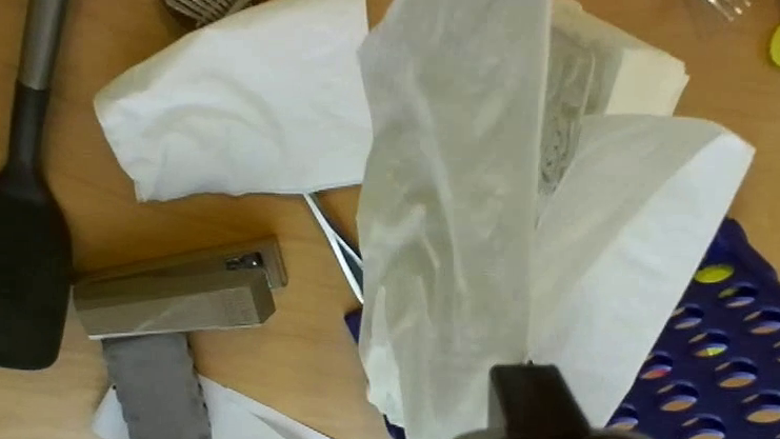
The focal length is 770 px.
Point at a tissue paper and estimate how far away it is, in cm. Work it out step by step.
Pixel: (234, 116)
Edge pixels: (221, 19), (301, 191)
Apparent size = √((301 - 221)² + (191 - 19)²) = 190 px
Actual size ≈ 11.6 cm
Distance from the camera = focal length × actual size / apparent size = 770 × 11.6 / 190 = 47.0 cm
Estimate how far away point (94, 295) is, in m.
0.50
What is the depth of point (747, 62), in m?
0.50
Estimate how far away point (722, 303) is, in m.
0.48
